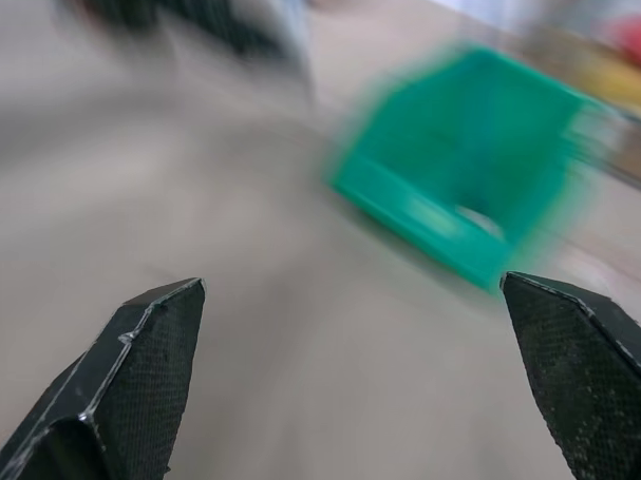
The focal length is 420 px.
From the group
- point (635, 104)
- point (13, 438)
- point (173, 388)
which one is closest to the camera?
point (13, 438)

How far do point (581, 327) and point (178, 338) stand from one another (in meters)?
0.076

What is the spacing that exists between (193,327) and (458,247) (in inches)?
6.89

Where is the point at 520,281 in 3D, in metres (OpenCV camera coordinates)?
(0.045, 0.009, 0.094)

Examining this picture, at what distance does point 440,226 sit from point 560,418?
0.166 metres

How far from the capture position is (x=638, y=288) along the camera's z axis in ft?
0.960

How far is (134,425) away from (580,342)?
0.076 metres

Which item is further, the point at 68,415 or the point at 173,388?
the point at 173,388

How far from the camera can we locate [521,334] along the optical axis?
0.094 m

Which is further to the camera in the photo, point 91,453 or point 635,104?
point 635,104

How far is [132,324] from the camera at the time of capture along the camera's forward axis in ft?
0.226

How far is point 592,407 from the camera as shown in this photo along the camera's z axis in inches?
2.71

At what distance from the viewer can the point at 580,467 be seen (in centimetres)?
7.2

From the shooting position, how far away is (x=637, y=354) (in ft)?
0.205

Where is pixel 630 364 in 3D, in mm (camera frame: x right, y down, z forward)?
(46, 19, 62)

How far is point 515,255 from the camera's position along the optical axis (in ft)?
0.737

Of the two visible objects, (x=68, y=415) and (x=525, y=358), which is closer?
(x=68, y=415)

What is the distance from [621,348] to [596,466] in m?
0.021

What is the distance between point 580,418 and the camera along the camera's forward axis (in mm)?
72

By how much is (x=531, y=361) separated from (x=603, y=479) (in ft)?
0.084

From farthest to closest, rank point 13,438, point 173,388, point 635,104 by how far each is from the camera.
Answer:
point 635,104
point 173,388
point 13,438

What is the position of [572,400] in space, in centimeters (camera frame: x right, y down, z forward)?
(4.5, 2.9, 7.4)

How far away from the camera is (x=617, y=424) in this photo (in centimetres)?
6.4
